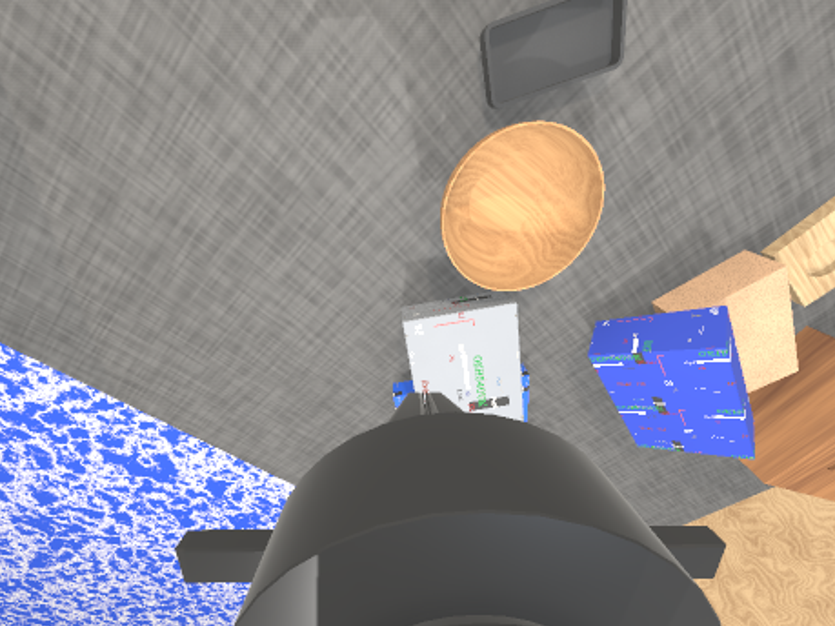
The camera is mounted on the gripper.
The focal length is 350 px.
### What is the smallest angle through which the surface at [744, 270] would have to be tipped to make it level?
90 deg.

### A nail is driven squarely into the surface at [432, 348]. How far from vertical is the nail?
14 deg.

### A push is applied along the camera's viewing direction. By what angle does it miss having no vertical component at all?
61 deg.

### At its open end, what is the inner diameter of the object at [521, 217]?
8.0 cm.

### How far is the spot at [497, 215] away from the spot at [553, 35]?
8.4 cm.

